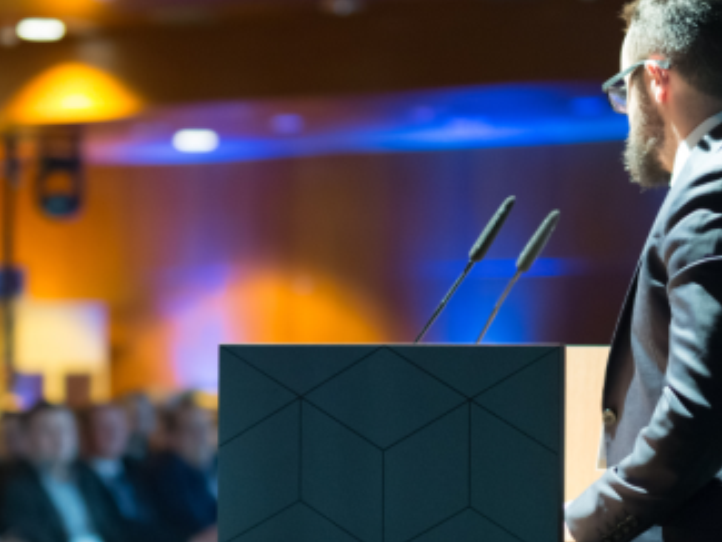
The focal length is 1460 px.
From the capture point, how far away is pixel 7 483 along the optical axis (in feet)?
17.9

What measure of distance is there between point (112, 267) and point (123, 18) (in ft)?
13.9

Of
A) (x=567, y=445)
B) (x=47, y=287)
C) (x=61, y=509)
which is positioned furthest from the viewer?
(x=47, y=287)

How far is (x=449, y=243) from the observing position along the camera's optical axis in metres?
12.0

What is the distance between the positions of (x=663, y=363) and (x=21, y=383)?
32.0 ft

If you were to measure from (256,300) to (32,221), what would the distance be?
251cm

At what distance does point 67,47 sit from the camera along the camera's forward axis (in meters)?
10.1

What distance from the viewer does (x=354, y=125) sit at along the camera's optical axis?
10.9m

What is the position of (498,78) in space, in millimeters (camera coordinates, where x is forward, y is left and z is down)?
(9207, -854, -1197)

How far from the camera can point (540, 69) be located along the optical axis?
9.08m

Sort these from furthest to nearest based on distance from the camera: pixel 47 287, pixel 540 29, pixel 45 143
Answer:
pixel 47 287 → pixel 45 143 → pixel 540 29

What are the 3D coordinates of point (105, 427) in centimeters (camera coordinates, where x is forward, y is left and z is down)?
(600, 106, 65)

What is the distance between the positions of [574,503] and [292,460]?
337mm

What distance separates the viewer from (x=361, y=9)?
375 inches

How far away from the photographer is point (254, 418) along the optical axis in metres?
1.79

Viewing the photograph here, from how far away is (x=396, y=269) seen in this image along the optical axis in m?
12.3

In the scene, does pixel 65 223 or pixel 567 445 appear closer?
pixel 567 445

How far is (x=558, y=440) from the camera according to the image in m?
1.68

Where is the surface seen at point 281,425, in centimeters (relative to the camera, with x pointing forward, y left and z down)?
(177, 10, 19)

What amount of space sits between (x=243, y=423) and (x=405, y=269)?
10466 millimetres

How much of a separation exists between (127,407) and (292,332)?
4.28 meters

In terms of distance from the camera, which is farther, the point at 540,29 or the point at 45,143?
the point at 45,143

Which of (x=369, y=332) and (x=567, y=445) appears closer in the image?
(x=567, y=445)
